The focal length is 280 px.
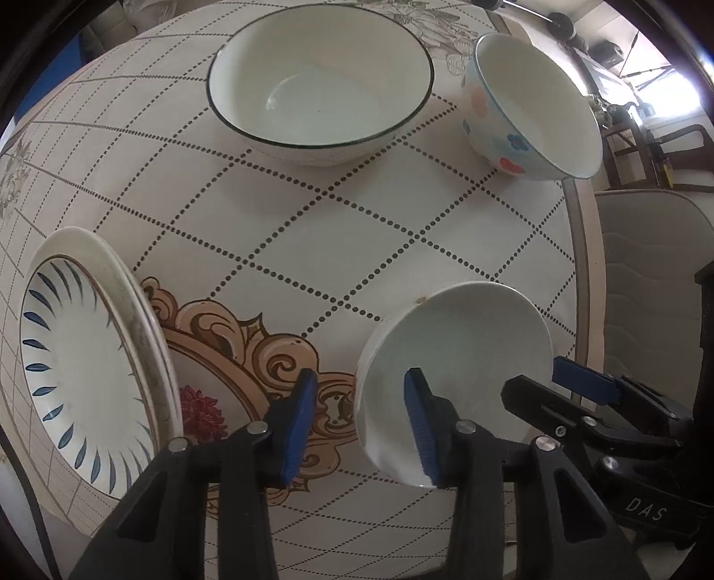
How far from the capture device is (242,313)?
156mm

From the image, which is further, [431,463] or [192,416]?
[192,416]

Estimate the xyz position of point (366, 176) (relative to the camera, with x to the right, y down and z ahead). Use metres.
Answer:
(0.005, -0.079, 0.157)

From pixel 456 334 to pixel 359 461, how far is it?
116mm

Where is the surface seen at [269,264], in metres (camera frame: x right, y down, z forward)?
(-0.053, -0.023, 0.155)

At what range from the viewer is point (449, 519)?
198 millimetres

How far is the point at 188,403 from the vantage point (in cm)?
15.5

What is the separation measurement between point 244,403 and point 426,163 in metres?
0.20

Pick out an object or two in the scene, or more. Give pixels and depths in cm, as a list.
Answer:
- table (313, 250): 15.8 cm
- plain white bowl (464, 357): 14.7 cm

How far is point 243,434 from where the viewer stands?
7.3 centimetres

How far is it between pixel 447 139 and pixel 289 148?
0.410 ft

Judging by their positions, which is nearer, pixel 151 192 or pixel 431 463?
pixel 431 463

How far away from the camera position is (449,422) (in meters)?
0.08

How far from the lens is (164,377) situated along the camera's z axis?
10.9 centimetres

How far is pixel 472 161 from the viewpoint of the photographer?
16.5 centimetres

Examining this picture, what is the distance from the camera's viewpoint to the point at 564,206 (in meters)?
0.18

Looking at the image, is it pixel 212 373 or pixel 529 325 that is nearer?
pixel 529 325

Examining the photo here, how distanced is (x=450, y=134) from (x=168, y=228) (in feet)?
0.67
